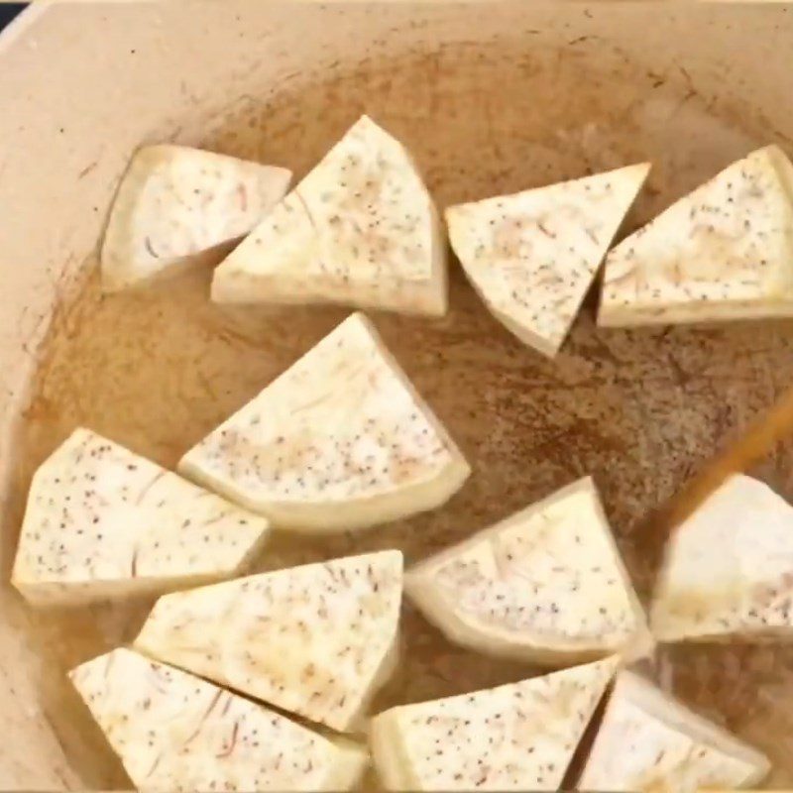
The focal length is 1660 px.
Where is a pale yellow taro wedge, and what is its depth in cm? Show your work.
Pixel: (332, 441)
Edges: (179, 463), (443, 429)
Size in pixels = sqrt((443 - 179)**2 + (463 - 429)**2) = 266 px
Real size ~ 5.8 cm
Depth = focal length * real size / size in pixels = 1660 * 5.8 / 266 = 36.2 cm
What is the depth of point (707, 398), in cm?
37.1
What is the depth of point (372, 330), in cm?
37.1
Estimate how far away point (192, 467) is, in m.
0.36
